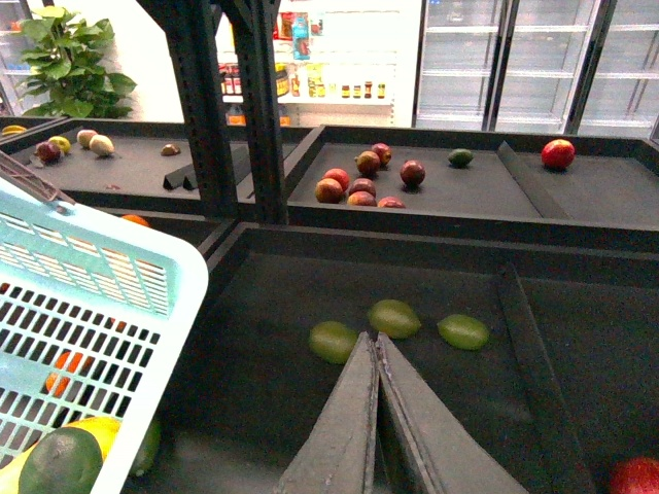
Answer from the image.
The sideways correction needed to align the end effector with the basket at (x=102, y=279) is 23 centimetres to the left.
The approach-axis offset between the TCP and the basket at (x=102, y=279) is 25 centimetres.
